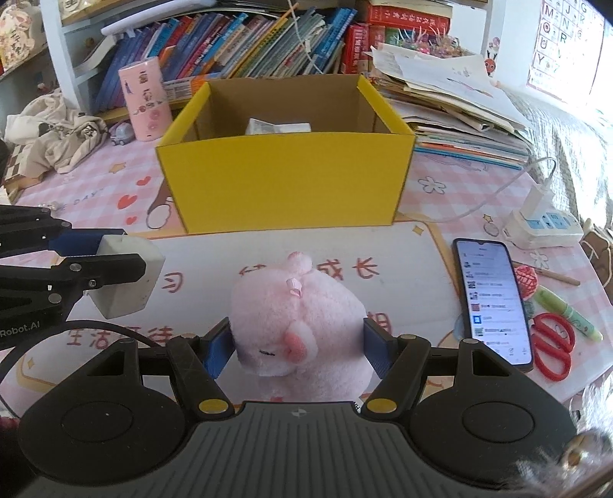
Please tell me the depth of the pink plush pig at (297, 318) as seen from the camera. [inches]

4.3 inches

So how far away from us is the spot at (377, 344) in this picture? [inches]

4.1 inches

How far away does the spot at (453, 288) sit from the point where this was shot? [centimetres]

26.8 centimetres

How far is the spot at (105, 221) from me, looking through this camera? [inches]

13.5 inches

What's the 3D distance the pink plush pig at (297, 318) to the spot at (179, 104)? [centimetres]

59.8 centimetres

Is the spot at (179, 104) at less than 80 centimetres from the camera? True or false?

true

